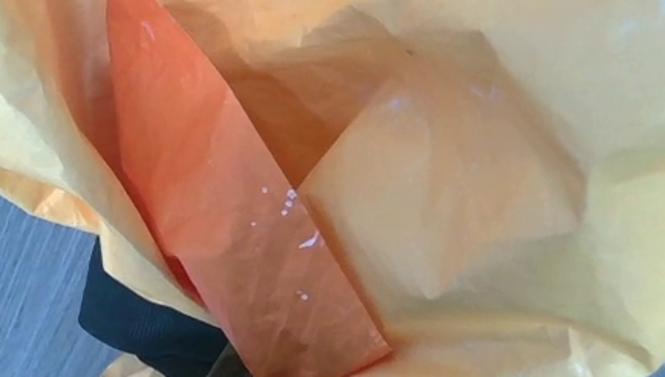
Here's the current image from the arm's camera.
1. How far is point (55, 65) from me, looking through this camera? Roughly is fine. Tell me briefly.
About 100 mm from the camera.
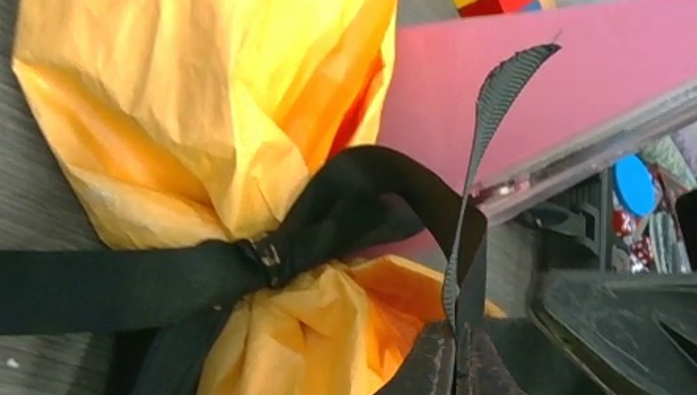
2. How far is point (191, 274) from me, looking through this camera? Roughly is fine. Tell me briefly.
About 219 mm from the camera.
